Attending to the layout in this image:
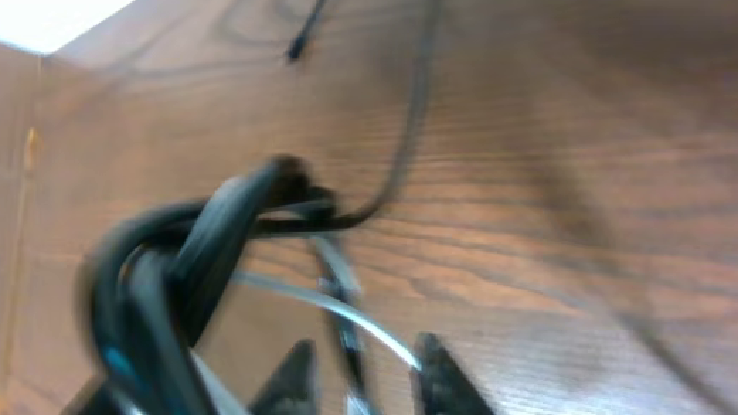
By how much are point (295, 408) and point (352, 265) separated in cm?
26.5

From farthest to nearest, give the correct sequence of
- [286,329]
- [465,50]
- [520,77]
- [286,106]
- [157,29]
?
1. [157,29]
2. [286,106]
3. [286,329]
4. [465,50]
5. [520,77]

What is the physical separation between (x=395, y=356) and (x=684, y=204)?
184 mm

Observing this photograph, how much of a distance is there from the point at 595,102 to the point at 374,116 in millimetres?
147

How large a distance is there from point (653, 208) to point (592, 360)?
81 mm

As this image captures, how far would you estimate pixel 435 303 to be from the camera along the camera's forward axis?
28.9cm

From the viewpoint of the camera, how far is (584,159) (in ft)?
0.81

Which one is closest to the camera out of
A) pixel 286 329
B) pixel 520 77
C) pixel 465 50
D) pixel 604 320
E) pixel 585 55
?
pixel 604 320

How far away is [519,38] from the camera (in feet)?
0.92

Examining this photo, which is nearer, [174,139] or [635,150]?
[635,150]

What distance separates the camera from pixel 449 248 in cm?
28.8

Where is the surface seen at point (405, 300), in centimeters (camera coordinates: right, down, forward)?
(2.4, 6.2, 30.2)

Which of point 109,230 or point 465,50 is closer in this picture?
point 465,50

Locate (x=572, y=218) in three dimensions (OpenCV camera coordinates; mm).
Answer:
(109, 6, 248)

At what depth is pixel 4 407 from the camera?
0.72 meters

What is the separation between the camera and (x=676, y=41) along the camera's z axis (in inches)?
9.06

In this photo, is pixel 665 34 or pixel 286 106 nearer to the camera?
pixel 665 34

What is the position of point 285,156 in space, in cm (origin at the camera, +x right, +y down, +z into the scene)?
(-7.1, -4.3, 38.8)

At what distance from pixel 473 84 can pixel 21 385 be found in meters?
0.80

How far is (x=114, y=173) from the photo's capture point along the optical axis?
57.5cm

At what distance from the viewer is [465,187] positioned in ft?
0.94

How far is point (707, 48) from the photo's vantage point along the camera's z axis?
0.729 feet

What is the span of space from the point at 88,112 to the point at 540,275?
2.146 ft
